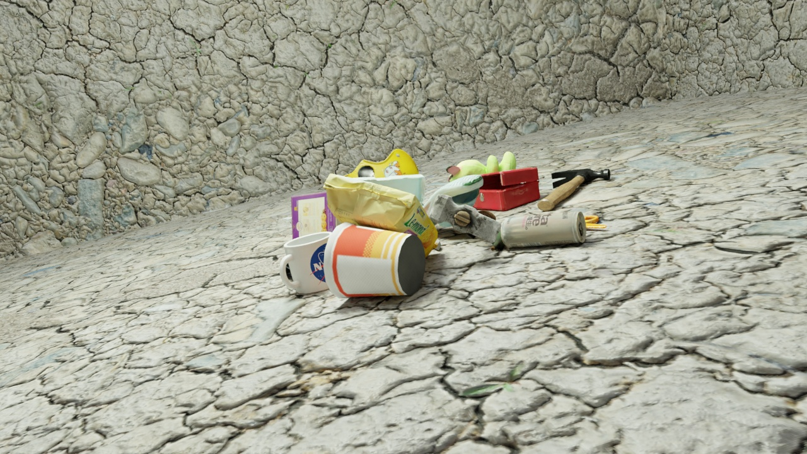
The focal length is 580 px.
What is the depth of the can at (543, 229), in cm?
99.1
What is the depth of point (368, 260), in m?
0.854
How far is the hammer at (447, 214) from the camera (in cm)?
110.0
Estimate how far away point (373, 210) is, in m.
0.990
